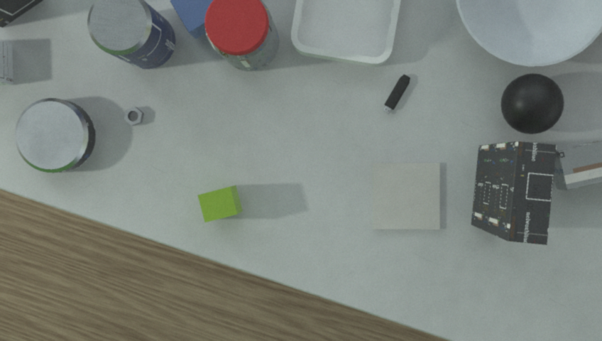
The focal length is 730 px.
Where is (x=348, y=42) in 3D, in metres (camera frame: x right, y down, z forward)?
(0.054, -0.148, 0.846)

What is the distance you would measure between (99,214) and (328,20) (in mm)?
350

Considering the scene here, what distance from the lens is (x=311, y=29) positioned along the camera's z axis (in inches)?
33.36

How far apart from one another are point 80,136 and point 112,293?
0.873 meters

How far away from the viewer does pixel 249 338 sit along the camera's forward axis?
161.4 cm

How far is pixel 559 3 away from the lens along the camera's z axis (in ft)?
2.737

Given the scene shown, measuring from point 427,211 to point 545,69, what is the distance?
21.1cm

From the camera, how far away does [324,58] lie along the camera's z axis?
0.847 metres

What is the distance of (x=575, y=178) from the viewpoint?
2.637 feet

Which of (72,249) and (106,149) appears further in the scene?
(72,249)

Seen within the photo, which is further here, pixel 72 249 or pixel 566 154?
pixel 72 249

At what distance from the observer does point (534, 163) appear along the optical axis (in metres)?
0.668

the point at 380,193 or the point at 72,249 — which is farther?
the point at 72,249

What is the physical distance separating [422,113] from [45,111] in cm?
43.0

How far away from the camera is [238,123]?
0.855 m

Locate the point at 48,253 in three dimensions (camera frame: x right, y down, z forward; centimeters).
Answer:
(-56.1, 18.6, 163.0)

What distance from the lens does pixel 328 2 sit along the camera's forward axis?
84.6 cm
